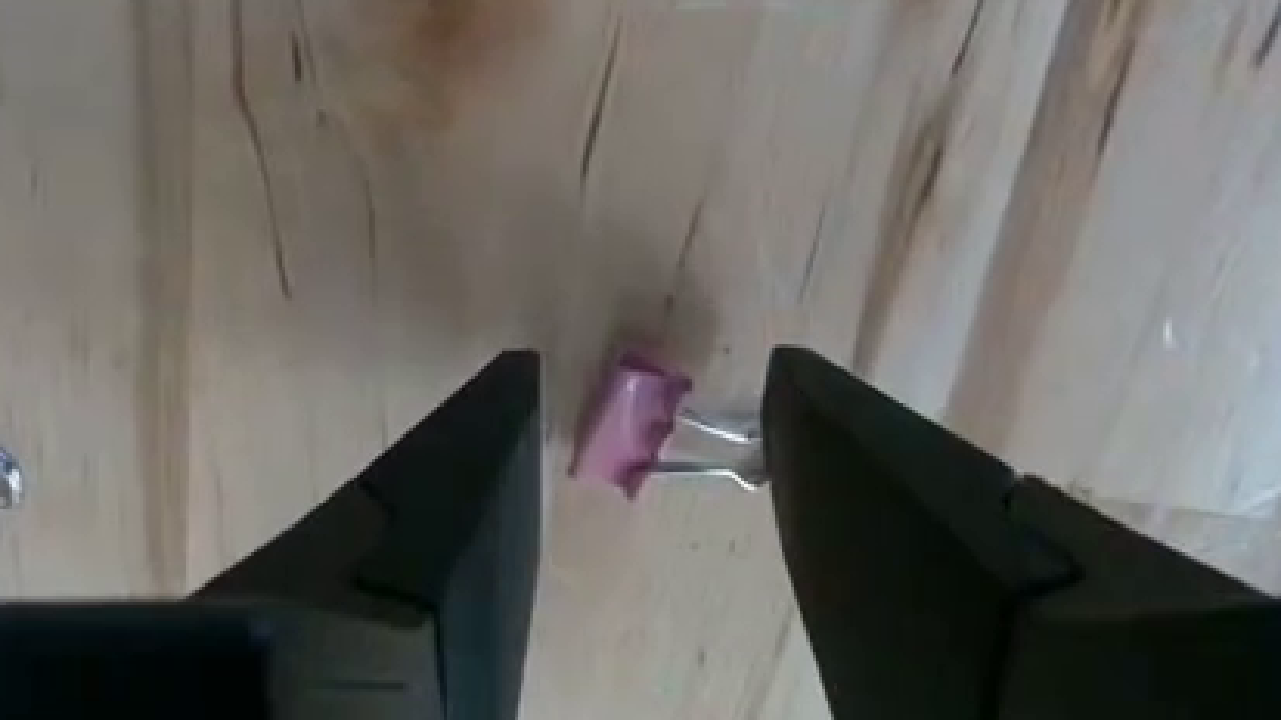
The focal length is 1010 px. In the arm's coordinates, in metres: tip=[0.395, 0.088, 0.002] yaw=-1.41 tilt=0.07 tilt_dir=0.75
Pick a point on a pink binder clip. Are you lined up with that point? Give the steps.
Pink binder clip: pixel (637, 405)
Spot straight below the gripper: (668, 370)
Error right in the picture ~ -0.004 m
Error up in the picture ~ -0.003 m
Picture right, in the arm's axes = (cos(yaw), sin(yaw)) = (cos(-1.41), sin(-1.41)) = (0.160, -0.987)
Picture up, in the arm's axes = (-sin(yaw), cos(yaw)) = (0.987, 0.160)
Move = error right * picture right + error up * picture up = -0.004 * (0.160, -0.987) + (-0.003) * (0.987, 0.160) = (-0.004, 0.003) m
Goal = tip + move = (0.395, 0.088) + (-0.004, 0.003) = (0.391, 0.091) m
Distance to move = sqrt((-0.004)**2 + 0.003**2) = 0.005 m
Lined up (within 0.02 m)? 0.005 < 0.02, so yes
